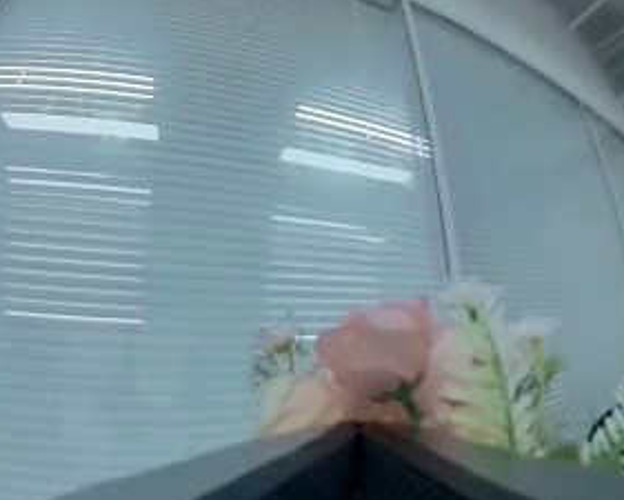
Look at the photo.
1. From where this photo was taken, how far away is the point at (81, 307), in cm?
roughly 47.9 centimetres
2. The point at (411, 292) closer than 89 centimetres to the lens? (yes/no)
yes
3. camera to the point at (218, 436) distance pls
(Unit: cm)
roughly 49.2 centimetres
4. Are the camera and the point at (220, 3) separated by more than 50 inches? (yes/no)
no
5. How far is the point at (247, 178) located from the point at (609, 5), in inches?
roughly 122.0 inches
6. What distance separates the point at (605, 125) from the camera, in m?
roughly 1.468 metres
